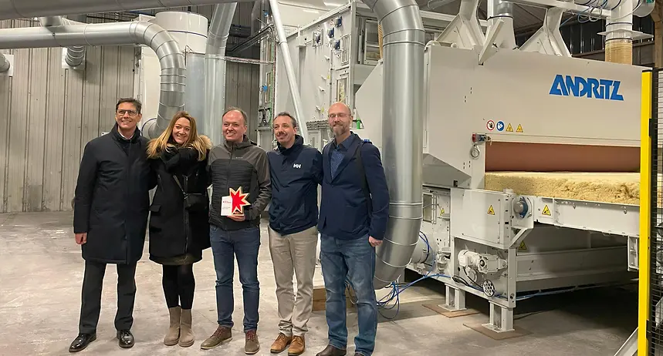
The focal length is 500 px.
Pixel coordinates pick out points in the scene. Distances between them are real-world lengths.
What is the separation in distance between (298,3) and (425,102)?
5.07m

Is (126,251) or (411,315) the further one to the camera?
(411,315)

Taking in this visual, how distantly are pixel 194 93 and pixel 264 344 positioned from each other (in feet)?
15.4

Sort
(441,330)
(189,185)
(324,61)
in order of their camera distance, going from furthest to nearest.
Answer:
(324,61)
(441,330)
(189,185)

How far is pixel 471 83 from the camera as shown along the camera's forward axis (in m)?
3.72

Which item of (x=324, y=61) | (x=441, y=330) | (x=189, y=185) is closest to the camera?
(x=189, y=185)

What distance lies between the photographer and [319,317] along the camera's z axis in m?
3.75

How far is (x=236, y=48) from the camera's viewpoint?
421 inches

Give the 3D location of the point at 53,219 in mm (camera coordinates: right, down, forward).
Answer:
(-4855, 735, 8719)

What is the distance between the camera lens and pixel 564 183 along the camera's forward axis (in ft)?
10.0

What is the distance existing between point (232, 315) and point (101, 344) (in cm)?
96

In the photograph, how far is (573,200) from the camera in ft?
9.67

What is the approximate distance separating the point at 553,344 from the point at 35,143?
975 centimetres

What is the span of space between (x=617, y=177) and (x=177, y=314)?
9.65 ft

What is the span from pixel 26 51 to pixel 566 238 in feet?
32.6

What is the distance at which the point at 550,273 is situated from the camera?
3.78 metres

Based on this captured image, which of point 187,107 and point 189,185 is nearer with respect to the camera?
point 189,185

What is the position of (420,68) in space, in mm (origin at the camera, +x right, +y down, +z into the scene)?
(523, -643, 2939)

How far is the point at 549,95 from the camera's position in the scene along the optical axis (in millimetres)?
4004

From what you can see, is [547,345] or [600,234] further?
[600,234]

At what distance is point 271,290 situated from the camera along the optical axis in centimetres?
456

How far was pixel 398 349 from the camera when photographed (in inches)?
125

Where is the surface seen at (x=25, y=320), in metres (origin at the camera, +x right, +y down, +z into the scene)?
(-2.19, 1.02, 3.58)
